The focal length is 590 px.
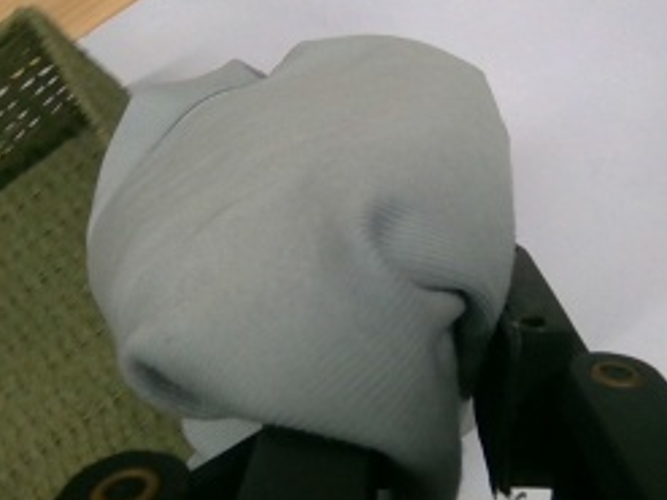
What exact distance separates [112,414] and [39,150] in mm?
193

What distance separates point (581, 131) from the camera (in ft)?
1.35

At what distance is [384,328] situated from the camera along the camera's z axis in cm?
7.1

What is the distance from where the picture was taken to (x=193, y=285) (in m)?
0.07

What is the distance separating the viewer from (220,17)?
1.454ft

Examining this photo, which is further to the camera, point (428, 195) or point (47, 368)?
point (47, 368)

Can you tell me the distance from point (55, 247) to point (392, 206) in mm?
406

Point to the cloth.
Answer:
[319, 236]

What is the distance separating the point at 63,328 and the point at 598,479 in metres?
0.42

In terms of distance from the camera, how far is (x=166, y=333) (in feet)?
0.24

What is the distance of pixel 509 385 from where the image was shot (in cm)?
7.9

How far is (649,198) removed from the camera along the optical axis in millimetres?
404

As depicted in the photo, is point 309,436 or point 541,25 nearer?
point 309,436

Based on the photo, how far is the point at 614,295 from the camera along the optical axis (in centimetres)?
39.9

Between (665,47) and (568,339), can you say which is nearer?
(568,339)

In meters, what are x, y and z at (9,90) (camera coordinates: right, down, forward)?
(-0.195, -0.097, 0.369)

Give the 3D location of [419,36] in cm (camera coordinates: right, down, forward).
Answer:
(6.4, -15.8, 43.0)

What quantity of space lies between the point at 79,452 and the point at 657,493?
425mm
